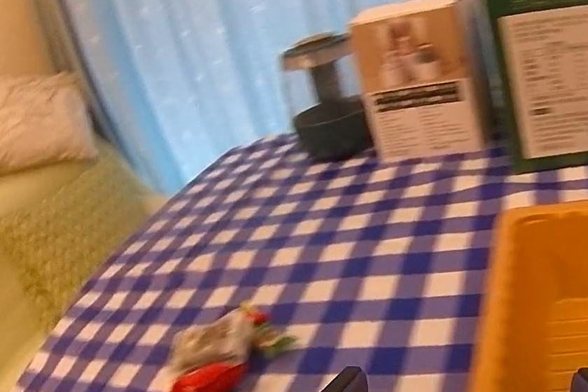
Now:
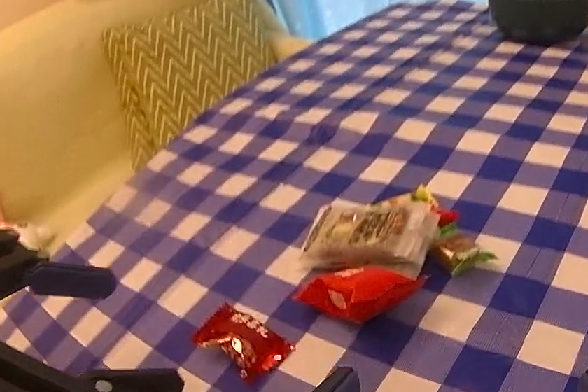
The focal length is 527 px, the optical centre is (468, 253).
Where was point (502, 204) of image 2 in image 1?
[304, 299]
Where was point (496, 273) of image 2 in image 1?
[299, 349]
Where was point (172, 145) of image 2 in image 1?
[69, 313]
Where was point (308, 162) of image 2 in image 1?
[168, 303]
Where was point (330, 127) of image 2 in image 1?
[181, 272]
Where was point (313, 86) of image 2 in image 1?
[168, 241]
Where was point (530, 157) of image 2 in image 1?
[325, 257]
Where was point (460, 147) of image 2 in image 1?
[275, 264]
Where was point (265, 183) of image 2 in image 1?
[140, 327]
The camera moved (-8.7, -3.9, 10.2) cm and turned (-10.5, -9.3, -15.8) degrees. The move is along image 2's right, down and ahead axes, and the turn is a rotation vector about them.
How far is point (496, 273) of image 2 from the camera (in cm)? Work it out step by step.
Same point in image 1: (299, 349)
Lens distortion: too large to triangulate
Estimated depth ≈ 30.9 cm
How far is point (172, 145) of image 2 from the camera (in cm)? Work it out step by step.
Same point in image 1: (69, 313)
Lens distortion: too large to triangulate
Estimated depth ≈ 45.8 cm
